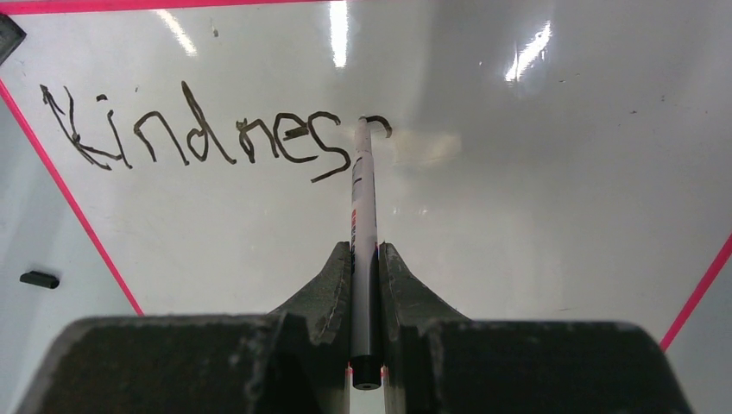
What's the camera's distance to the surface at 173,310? ~30.9 cm.
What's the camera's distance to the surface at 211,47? ~18.1 cm.
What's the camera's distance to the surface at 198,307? ~30.3 cm.
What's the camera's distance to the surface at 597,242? ~21.6 cm.
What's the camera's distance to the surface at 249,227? ~24.5 cm.
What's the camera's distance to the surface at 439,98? ~18.1 cm.
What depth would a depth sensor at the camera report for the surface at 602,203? ~20.1 cm.
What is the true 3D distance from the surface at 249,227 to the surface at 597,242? ~21.6 cm.
